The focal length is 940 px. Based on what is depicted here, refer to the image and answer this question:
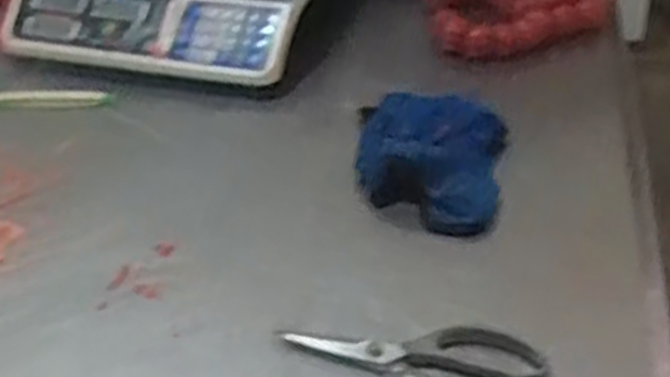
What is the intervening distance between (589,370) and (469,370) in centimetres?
8.9

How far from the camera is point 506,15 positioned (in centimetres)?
112.3

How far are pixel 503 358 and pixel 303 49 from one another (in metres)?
0.50

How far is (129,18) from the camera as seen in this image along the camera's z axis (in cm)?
104.4

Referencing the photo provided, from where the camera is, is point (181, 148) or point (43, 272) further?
point (181, 148)

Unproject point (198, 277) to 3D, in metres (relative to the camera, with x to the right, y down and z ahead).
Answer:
(-0.111, 0.073, 0.779)

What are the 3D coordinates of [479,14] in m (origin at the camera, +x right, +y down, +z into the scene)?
(0.171, -0.206, 1.109)

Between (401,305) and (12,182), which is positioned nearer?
(401,305)

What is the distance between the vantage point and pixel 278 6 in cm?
101.1

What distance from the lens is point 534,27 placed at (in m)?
1.10

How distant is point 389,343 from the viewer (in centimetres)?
70.2

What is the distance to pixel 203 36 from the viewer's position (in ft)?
3.42

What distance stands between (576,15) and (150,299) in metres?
0.63

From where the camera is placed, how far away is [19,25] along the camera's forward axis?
1.07 metres

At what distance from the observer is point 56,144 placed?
3.074 ft

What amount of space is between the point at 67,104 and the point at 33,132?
62 millimetres

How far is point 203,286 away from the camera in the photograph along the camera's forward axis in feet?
2.51

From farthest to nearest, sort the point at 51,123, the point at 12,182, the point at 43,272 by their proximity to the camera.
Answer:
1. the point at 51,123
2. the point at 12,182
3. the point at 43,272

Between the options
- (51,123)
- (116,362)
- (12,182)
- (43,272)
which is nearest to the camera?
(116,362)

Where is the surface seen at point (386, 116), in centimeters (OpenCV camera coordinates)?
(4.9, -6.9, 89.5)

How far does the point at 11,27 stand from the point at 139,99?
7.39 inches

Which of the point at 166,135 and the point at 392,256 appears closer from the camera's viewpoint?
the point at 392,256

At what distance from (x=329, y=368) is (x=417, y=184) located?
21.7 cm
